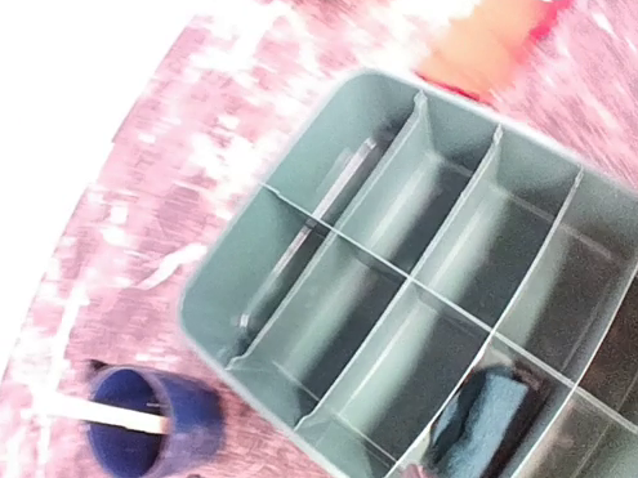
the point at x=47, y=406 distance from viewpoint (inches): 11
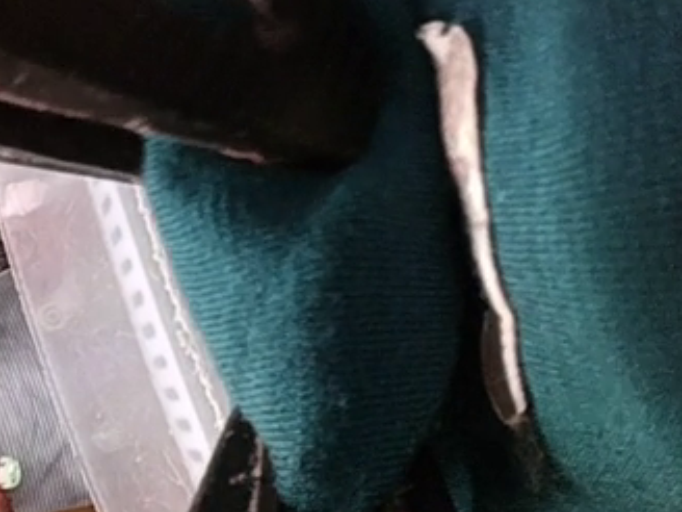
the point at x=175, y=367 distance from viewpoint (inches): 8
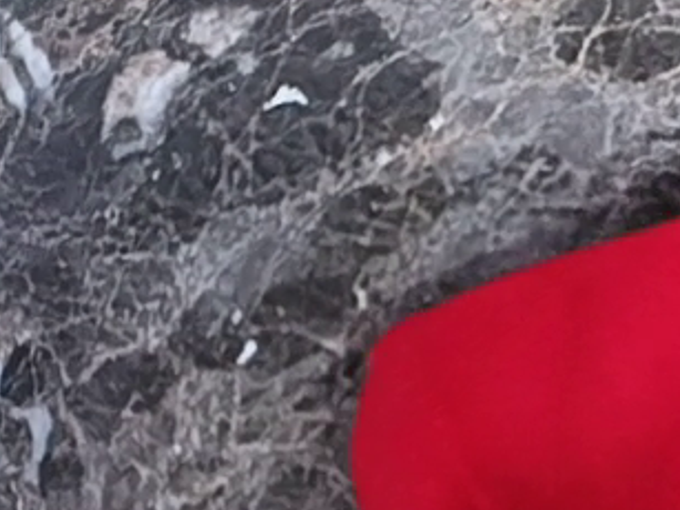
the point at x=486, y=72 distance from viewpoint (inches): 4
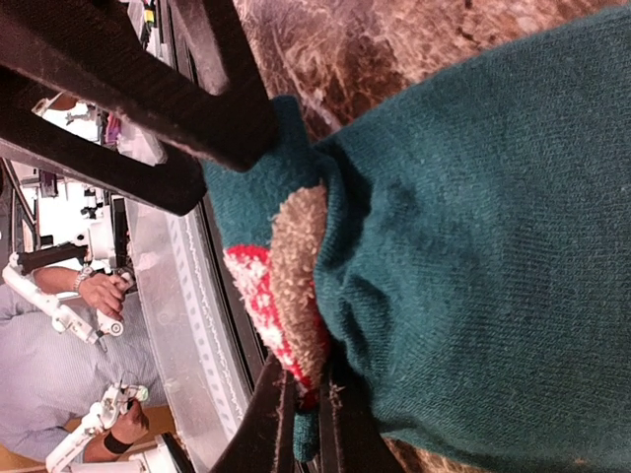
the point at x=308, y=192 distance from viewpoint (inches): 3
